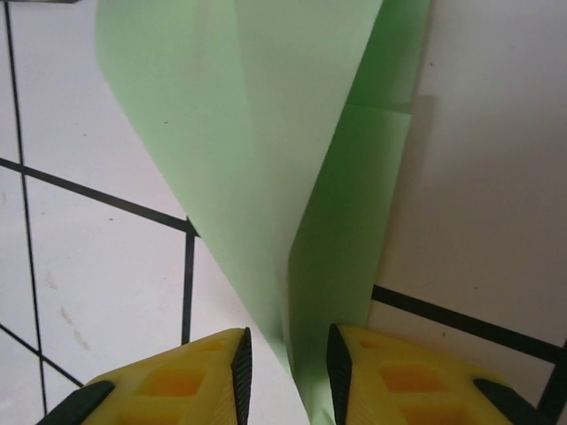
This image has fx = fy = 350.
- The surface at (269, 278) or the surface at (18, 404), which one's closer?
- The surface at (269, 278).
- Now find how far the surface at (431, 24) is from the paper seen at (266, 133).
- 4.4 cm.
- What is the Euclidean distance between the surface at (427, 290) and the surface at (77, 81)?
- 13.3 cm.
